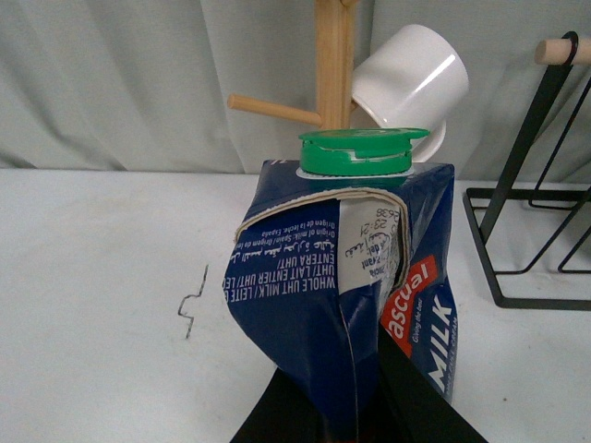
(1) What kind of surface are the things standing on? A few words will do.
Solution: A white tabletop
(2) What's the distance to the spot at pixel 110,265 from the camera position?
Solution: roughly 34.7 cm
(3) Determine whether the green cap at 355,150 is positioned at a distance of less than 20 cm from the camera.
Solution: yes
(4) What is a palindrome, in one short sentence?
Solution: A palindrome is a word or phrase that reads the same forwards and backwards, like "level".
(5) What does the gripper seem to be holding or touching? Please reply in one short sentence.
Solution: It seems to be at a dark blue carton, though it's hard to tell whether it has a firm hold.
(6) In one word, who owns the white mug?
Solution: Unknown
